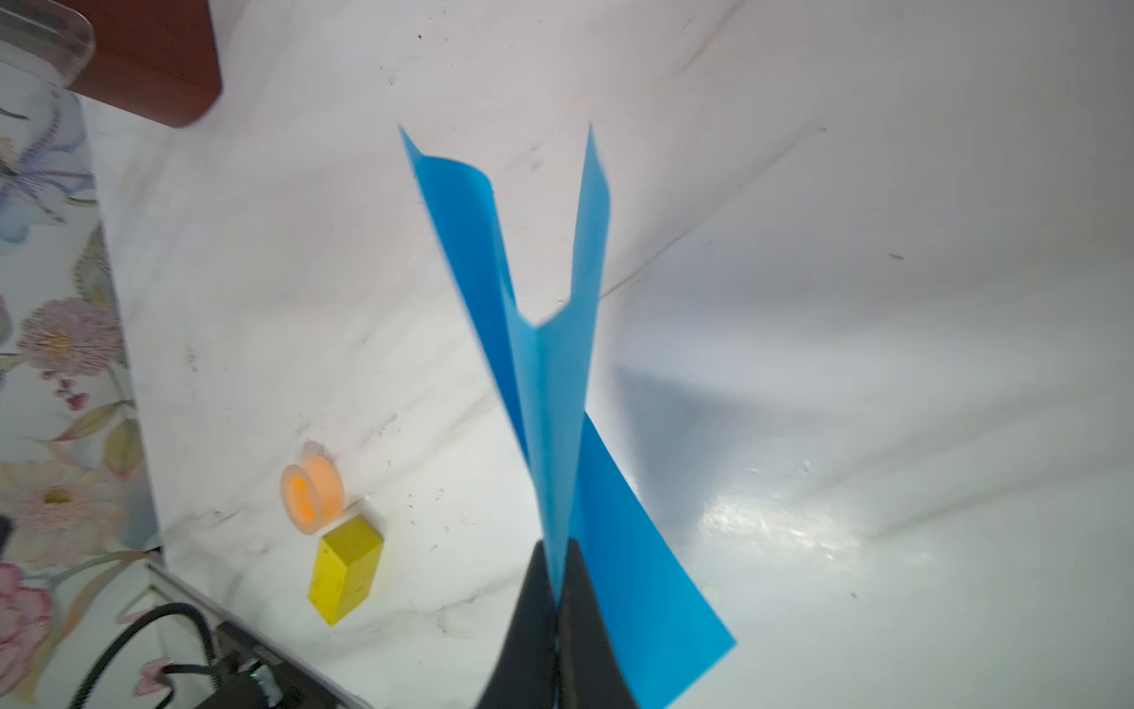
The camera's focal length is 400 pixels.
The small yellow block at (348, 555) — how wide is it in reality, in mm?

About 39 mm.

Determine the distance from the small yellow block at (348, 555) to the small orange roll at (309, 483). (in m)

Close to 0.059 m.

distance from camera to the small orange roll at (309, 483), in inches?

Its depth is about 11.2 in.

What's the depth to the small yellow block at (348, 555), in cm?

That's 26.3 cm.

